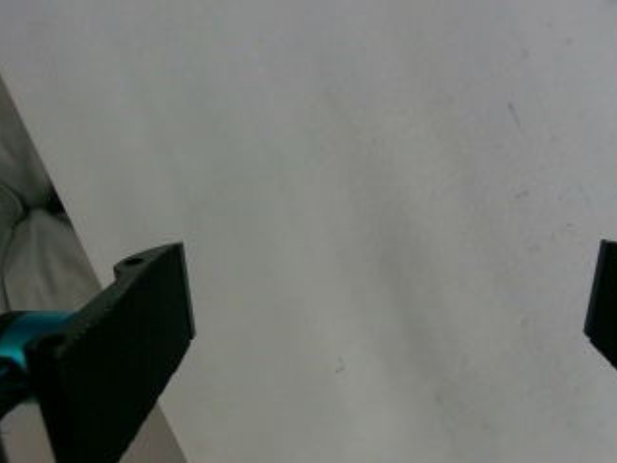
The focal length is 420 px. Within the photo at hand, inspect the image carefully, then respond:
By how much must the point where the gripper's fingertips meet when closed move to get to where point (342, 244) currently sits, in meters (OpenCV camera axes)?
(0.000, 0.000, 0.106)

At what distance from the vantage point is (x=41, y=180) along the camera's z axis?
1.466 ft

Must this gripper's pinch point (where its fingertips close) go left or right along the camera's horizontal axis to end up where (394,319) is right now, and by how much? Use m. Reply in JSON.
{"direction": "right", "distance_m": 0.026}

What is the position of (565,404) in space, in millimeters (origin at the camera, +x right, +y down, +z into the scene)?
(130, 87, 201)

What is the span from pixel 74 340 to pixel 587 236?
22.0cm

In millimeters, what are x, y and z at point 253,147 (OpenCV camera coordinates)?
(-28, -44, 224)

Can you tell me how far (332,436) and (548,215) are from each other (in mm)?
160

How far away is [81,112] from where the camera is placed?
24.0cm

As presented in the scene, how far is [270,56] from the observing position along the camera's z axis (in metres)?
0.222

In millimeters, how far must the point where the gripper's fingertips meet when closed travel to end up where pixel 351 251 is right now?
106

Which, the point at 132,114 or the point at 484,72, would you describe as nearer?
the point at 484,72

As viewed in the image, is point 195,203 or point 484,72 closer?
point 484,72

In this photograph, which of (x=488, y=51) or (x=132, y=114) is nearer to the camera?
(x=488, y=51)

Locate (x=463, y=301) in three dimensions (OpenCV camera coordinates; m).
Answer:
(0.079, 0.036, 0.208)

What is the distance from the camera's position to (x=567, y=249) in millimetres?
200

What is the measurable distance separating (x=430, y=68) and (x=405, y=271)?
0.104 metres

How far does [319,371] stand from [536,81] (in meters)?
0.185

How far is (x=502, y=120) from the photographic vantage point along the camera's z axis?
0.204 m

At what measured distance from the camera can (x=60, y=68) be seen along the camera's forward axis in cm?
24.2

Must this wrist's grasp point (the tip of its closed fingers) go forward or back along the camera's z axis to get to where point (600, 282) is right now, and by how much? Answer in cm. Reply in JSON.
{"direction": "back", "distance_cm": 2.2}

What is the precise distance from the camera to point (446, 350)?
0.688 feet

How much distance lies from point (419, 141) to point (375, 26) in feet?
0.210

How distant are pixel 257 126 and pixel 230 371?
131 mm

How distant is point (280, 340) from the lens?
22.4cm

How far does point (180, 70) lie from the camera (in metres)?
0.230
